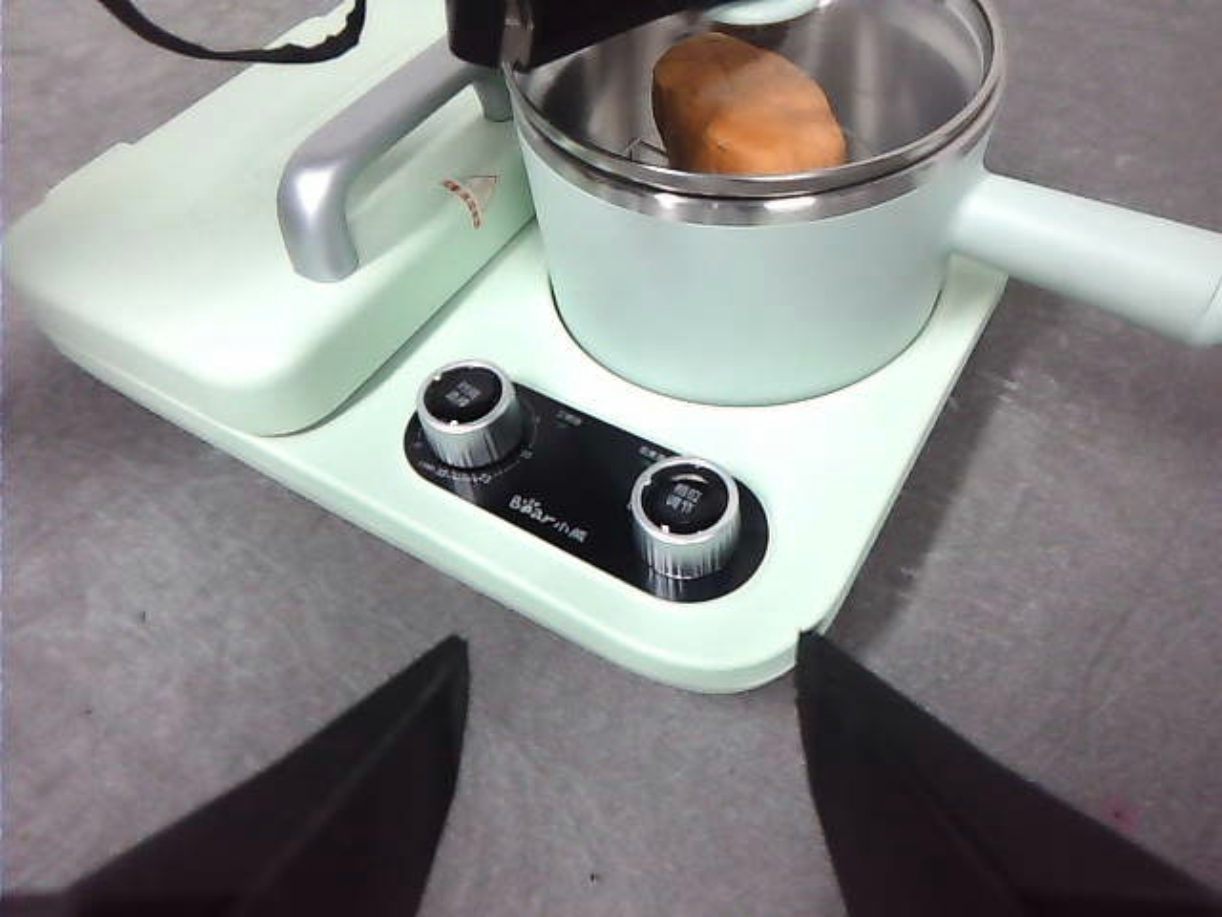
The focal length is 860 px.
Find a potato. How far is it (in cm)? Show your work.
Location: (749, 107)
Endpoints: (652, 104), (829, 104)
Apparent span = 829 - 652 = 177 px
Actual span: about 5.9 cm
Depth = focal length * actual span / apparent span = 860 * 5.9 / 177 = 28.7 cm
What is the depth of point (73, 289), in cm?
32.3
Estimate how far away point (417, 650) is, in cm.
31.8
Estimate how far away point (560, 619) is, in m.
0.268
